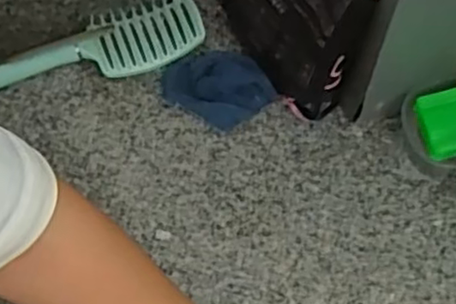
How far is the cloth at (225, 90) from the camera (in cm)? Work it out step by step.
Edge pixels: (161, 90), (275, 91)
Actual size ≈ 12.5 cm
Size in pixels = sqrt((275 - 161)^2 + (91 - 90)^2) = 114 px
Focal length ≈ 670 px
Depth = focal length * actual size / size in pixels = 670 * 12.5 / 114 = 73.5 cm
